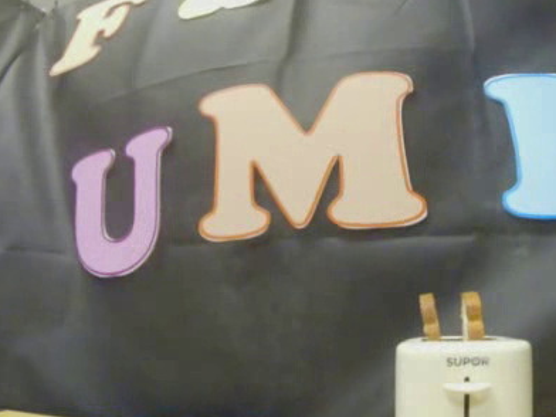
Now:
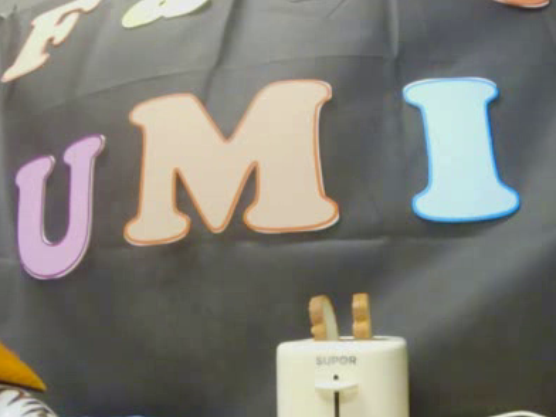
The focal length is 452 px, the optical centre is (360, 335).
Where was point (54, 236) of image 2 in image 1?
[117, 232]
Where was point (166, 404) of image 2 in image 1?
[245, 408]
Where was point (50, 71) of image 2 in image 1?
[104, 64]
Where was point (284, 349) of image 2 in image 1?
[404, 349]
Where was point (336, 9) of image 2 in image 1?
[406, 2]
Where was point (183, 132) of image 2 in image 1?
[259, 124]
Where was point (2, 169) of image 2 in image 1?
[56, 164]
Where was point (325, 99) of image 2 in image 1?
[407, 92]
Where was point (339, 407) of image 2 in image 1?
[469, 411]
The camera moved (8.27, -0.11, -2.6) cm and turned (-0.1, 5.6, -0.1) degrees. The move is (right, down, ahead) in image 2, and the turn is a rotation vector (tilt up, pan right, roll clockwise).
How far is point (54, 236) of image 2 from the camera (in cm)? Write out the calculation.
Match in image 1: (117, 232)
Lens distortion: too large to triangulate
Depth by eye ≈ 80.6 cm
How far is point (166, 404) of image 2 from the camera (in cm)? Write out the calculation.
Match in image 1: (245, 408)
Lens distortion: too large to triangulate
Depth by eye ≈ 82.3 cm
